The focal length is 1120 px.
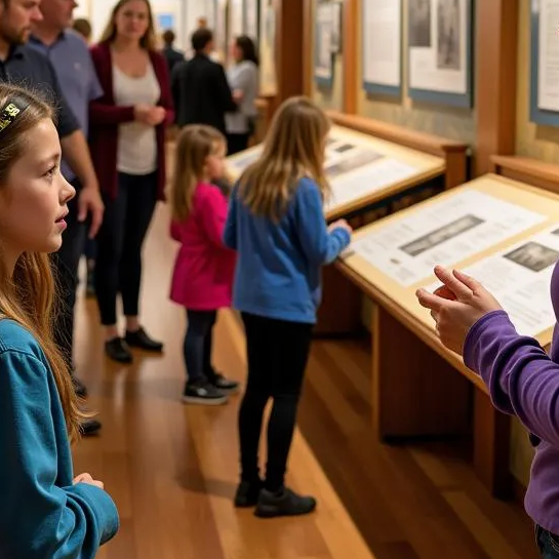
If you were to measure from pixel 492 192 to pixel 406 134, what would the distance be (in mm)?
1292

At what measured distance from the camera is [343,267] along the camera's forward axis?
415 cm

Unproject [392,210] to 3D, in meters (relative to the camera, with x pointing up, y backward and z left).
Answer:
(0.31, -4.99, -0.50)

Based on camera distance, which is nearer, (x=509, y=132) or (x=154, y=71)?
(x=509, y=132)

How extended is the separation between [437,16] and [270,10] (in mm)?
5477

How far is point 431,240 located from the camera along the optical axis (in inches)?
153

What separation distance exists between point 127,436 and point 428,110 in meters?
2.17

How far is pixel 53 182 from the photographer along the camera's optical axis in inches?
64.2

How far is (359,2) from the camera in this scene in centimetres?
686

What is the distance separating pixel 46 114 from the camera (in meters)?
1.64

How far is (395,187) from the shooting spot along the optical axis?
15.5 ft

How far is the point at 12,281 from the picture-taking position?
1.62 m

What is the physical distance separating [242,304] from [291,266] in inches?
8.1

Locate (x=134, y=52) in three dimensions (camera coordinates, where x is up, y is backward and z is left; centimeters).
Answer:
(110, -534, 70)

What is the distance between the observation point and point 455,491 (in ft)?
13.5

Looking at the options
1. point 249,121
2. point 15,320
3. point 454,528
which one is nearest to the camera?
point 15,320

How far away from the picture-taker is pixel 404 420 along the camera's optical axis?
15.1ft

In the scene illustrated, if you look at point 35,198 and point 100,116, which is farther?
point 100,116

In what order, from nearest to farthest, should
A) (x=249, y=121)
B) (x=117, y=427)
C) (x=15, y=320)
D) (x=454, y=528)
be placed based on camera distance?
1. (x=15, y=320)
2. (x=454, y=528)
3. (x=117, y=427)
4. (x=249, y=121)

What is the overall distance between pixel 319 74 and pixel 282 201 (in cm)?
459

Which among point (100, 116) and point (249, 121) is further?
point (249, 121)

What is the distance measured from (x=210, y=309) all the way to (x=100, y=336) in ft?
4.55

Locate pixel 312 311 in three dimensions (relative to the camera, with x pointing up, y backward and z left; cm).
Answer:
(-10, -375, -11)
